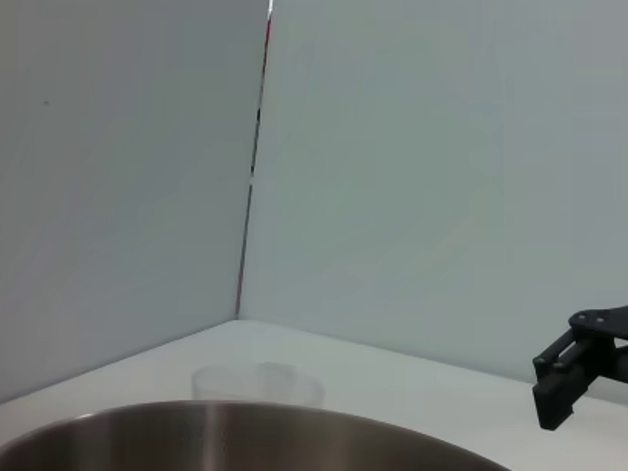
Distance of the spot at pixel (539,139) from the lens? 82.6 centimeters
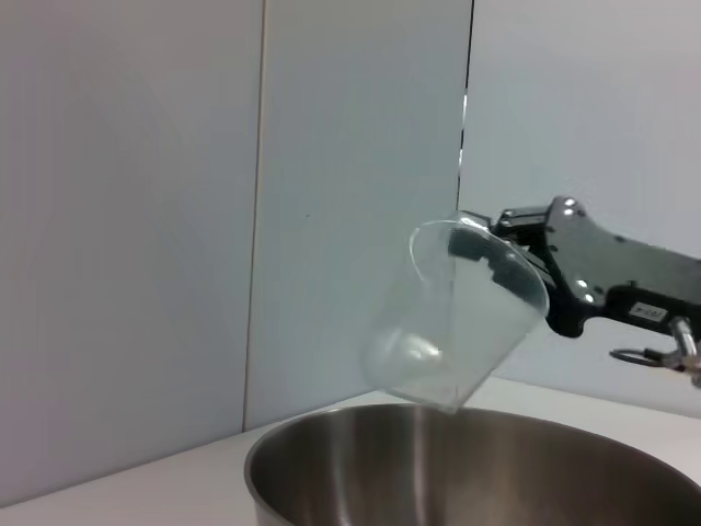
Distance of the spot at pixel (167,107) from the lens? 53.0 centimeters
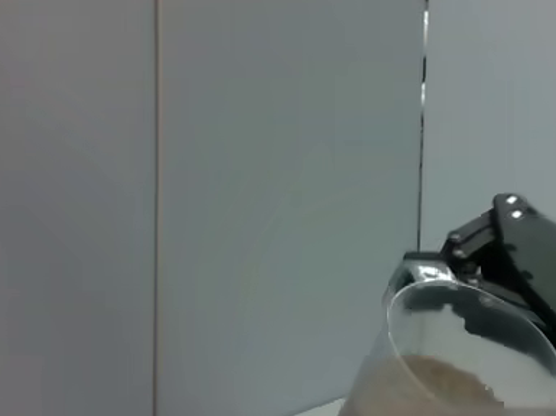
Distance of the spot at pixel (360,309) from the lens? 85.5 centimeters
